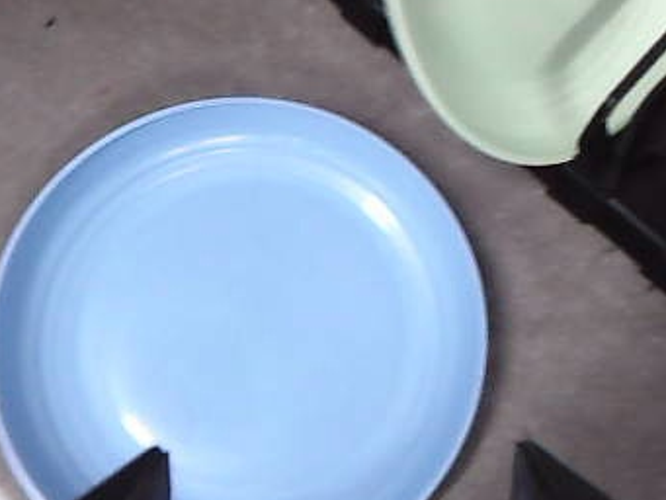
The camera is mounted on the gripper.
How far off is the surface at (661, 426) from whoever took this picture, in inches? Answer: 14.8in
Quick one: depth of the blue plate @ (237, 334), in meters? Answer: 0.373m
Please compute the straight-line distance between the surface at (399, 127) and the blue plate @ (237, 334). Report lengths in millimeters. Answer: 123mm
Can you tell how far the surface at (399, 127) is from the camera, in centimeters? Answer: 41.0cm
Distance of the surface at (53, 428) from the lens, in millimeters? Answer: 354mm
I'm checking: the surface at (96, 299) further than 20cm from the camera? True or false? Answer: True
